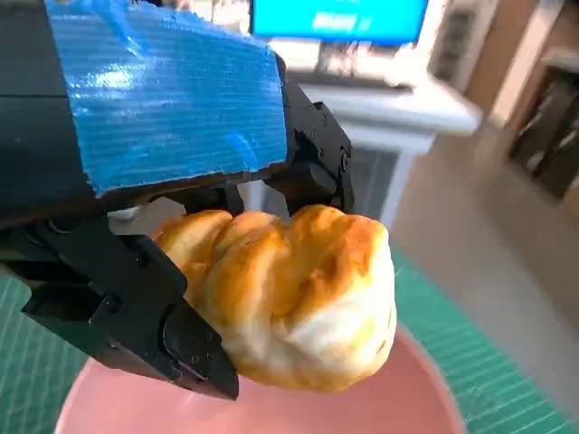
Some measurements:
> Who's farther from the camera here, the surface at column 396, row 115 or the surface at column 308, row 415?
The surface at column 396, row 115
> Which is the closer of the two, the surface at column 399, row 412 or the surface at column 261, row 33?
The surface at column 399, row 412
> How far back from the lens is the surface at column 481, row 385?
305 mm
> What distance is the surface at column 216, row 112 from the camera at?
67 mm
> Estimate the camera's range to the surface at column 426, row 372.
205 mm
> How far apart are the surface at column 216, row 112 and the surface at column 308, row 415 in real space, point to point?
246 mm
